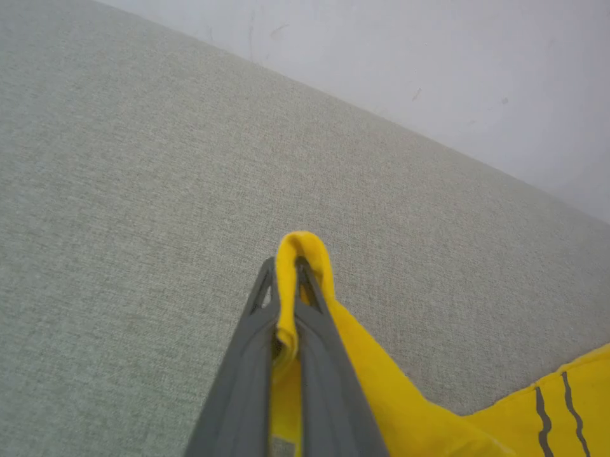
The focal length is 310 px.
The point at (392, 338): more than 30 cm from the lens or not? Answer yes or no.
no

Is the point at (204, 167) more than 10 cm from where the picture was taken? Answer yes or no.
yes

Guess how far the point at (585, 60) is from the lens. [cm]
roughly 43.5 cm

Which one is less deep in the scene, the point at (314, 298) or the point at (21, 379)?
the point at (314, 298)

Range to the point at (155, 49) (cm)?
roughly 28.5 cm

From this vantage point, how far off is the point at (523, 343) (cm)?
roughly 21.0 cm

